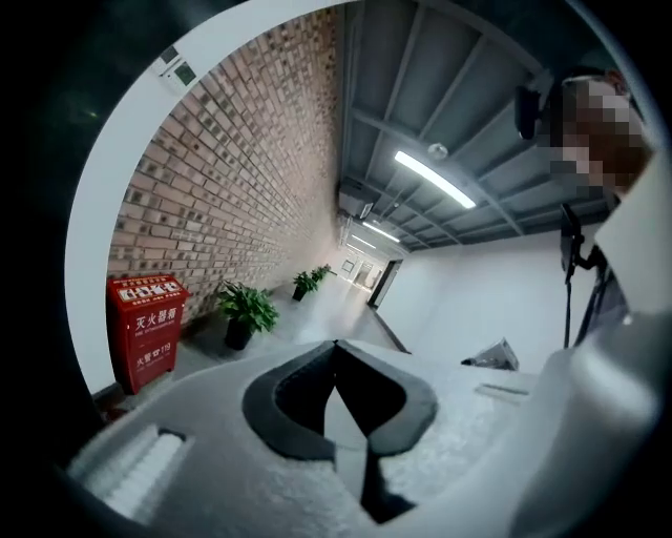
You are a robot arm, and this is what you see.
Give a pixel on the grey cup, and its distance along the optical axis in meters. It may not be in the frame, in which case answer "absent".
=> absent
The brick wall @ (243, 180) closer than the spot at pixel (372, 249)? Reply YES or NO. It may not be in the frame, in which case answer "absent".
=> YES
